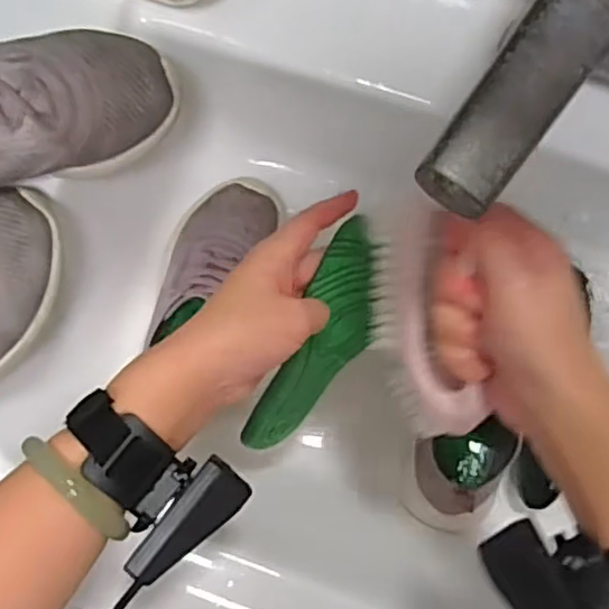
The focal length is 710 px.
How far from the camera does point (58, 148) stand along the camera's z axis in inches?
16.31

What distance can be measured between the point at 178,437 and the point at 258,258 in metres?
0.100

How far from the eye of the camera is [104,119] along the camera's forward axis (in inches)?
16.66

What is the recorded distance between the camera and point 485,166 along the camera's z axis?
290 millimetres

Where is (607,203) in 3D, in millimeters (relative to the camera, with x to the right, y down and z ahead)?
(239, -80, 580)

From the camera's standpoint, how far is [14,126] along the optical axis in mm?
397

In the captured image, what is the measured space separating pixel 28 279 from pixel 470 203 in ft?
0.872

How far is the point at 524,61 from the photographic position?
297mm

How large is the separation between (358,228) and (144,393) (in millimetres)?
169

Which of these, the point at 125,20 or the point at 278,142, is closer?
the point at 125,20

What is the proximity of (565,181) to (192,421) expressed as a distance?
0.388 m

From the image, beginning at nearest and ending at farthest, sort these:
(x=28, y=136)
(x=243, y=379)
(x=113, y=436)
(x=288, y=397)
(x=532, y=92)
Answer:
(x=532, y=92), (x=113, y=436), (x=243, y=379), (x=28, y=136), (x=288, y=397)

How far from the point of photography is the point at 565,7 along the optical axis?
302 millimetres

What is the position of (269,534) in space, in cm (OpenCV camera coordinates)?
(-2.5, 16.2, 49.7)

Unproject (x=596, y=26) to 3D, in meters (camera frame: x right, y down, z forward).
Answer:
(0.120, -0.115, 0.303)

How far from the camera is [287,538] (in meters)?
0.496

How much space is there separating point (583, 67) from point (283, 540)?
351 mm

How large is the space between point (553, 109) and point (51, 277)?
29.9 centimetres

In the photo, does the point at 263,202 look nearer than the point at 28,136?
No

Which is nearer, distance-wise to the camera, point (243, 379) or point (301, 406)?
point (243, 379)

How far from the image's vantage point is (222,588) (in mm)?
445

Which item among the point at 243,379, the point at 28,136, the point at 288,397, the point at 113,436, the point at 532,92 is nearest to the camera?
the point at 532,92

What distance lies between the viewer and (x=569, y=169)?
58.5 cm
